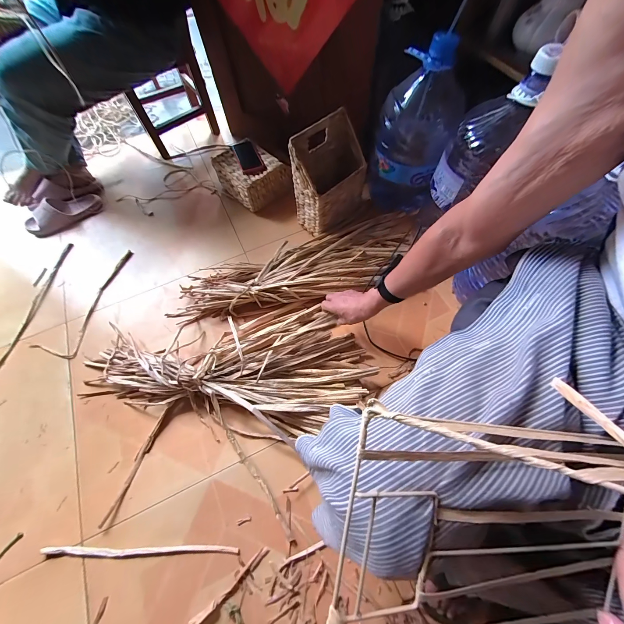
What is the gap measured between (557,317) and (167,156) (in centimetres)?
141.0

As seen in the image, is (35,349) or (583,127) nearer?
(583,127)

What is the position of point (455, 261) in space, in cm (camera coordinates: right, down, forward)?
(21.4, -7.6, 39.9)

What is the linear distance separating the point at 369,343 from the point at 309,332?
0.184 metres

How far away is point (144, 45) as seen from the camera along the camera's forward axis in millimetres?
806

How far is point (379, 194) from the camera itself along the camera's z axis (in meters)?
1.018

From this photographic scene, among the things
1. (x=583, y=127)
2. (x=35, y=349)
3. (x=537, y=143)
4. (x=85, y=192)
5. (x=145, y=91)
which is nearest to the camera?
(x=583, y=127)

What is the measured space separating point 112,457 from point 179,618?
1.202 feet

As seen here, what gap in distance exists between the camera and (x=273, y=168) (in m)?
0.928

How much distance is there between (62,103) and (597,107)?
1205mm

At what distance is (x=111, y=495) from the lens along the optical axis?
628 mm

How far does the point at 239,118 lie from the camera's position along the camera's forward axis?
1.133m

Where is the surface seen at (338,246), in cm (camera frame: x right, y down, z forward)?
(8.6, -21.0, 86.3)

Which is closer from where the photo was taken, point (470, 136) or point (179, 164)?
point (470, 136)

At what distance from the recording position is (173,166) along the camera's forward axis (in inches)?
44.25

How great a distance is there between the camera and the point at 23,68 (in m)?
0.677

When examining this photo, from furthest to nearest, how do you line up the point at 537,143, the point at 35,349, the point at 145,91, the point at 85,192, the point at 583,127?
1. the point at 145,91
2. the point at 85,192
3. the point at 35,349
4. the point at 537,143
5. the point at 583,127

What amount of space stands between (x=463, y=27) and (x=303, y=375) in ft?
3.462

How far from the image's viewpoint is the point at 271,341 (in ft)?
2.441

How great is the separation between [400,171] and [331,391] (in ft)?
2.175

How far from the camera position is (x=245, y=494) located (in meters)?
0.625

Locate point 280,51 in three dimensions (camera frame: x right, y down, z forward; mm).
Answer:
(-97, -806, 824)

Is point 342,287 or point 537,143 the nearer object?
point 537,143
